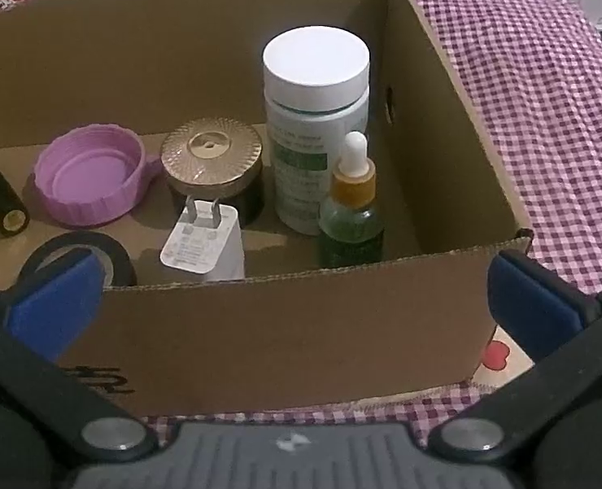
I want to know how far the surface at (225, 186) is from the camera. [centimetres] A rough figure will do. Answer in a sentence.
The z-distance from the camera to the surface at (225, 186) is 35cm.
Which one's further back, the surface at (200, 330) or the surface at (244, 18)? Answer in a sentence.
Comparing the surface at (200, 330) with the surface at (244, 18), the object at greater depth is the surface at (244, 18).
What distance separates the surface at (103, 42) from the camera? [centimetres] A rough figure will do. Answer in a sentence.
The distance between the lens and the surface at (103, 42) is 38cm.
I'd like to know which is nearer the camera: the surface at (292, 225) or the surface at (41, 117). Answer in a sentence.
From the camera's viewpoint, the closer of the surface at (292, 225) and the surface at (41, 117) is the surface at (292, 225).
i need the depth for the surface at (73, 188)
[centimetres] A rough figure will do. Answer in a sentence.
The camera sees the surface at (73, 188) at a depth of 38cm.
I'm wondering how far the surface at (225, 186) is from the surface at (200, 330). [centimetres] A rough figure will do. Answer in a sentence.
The surface at (200, 330) and the surface at (225, 186) sit about 13cm from each other.
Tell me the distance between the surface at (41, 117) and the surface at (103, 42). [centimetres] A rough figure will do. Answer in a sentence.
distance from the surface at (41, 117) to the surface at (103, 42) is roughly 8cm
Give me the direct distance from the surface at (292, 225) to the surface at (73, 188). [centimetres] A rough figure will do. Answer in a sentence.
The direct distance between the surface at (292, 225) and the surface at (73, 188) works out to 15cm.
